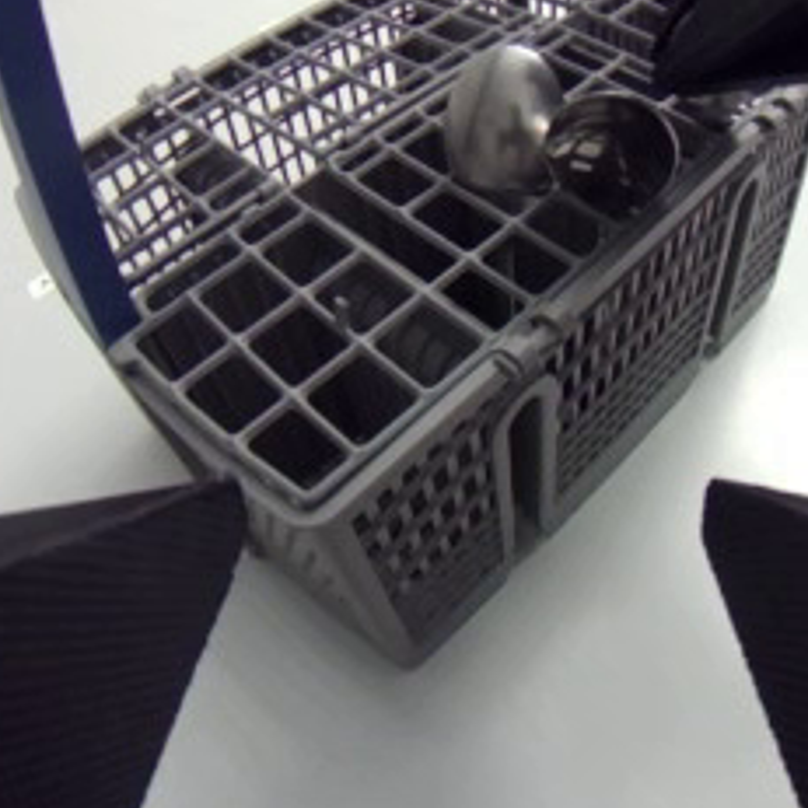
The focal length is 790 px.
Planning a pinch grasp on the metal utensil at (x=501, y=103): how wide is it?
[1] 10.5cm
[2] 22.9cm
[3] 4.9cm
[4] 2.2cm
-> 4
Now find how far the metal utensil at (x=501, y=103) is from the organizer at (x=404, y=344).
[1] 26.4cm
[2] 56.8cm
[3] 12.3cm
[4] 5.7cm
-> 4
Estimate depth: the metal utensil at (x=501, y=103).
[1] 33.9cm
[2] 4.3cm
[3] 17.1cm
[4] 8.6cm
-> 3
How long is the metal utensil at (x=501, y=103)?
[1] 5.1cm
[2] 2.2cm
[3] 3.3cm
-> 3
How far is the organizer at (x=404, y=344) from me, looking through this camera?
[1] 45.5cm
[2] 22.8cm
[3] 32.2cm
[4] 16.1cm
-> 4
